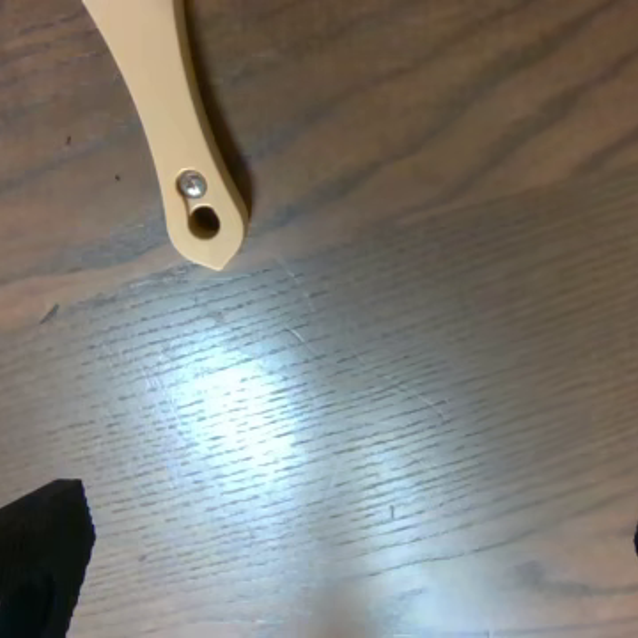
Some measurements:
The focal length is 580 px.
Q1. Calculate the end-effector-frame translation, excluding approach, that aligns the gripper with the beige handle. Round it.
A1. left 0.06 metres; up 0.08 metres

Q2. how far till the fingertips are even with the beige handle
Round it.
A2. 0.11 metres

